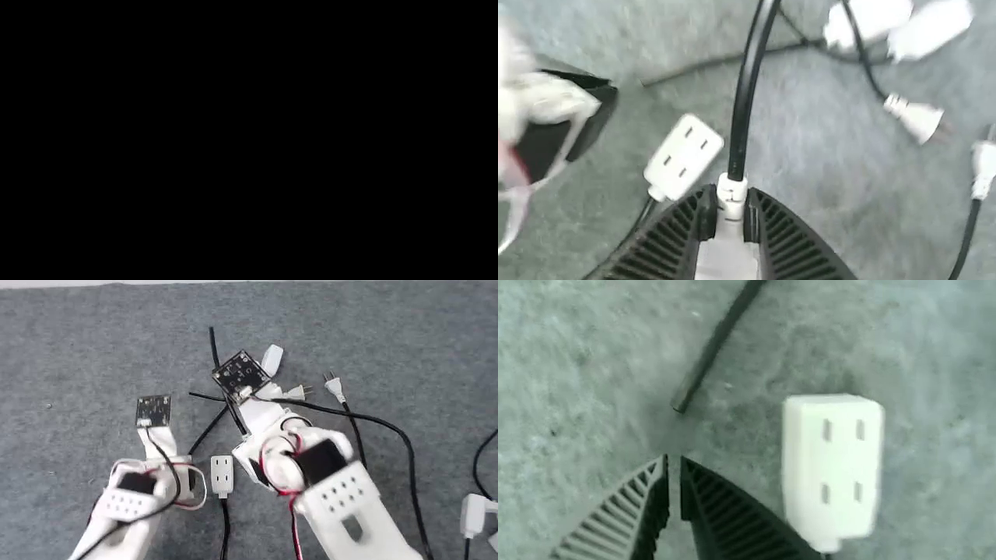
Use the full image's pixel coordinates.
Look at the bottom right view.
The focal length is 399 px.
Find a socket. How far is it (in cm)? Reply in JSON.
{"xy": [832, 466], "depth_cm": 13.4}
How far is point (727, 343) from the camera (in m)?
0.15
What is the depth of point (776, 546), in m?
0.09
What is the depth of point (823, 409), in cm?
13.2
